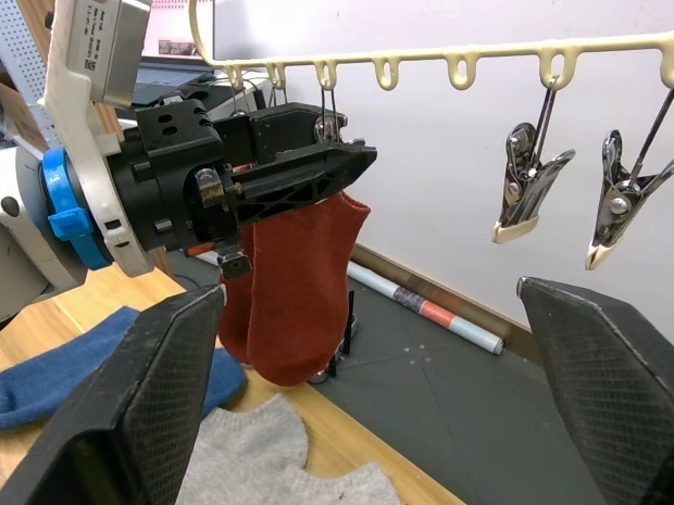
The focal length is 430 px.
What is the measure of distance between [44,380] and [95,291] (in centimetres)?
12.3

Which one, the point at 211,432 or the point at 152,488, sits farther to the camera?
the point at 211,432

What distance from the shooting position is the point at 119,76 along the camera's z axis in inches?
5.87

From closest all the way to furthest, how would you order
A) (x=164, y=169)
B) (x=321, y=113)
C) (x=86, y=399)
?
(x=86, y=399) < (x=164, y=169) < (x=321, y=113)

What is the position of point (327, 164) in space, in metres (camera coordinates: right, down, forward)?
(-0.004, -0.037, 0.181)

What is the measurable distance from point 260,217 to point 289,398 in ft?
0.692

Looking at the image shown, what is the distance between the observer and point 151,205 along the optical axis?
15.9 centimetres

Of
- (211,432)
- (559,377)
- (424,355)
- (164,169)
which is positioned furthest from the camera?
(424,355)

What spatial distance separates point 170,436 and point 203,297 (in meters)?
0.031

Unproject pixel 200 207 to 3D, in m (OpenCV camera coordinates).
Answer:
(-0.053, -0.017, 0.163)

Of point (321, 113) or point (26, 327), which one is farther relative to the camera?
point (26, 327)

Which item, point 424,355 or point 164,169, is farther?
point 424,355

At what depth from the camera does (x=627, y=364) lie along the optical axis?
0.219 ft

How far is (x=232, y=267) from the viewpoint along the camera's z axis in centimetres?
18.0

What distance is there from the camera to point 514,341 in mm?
1066

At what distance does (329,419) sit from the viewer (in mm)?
327

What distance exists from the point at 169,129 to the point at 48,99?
0.130 ft

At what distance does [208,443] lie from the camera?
0.310 metres

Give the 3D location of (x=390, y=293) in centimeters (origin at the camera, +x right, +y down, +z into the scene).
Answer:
(15.3, 11.7, 121.3)

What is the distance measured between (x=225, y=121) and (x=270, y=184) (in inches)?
2.24

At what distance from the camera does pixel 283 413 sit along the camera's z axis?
0.322 meters

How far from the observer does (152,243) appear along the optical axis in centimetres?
16.7

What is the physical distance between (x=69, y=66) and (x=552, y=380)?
16.8cm
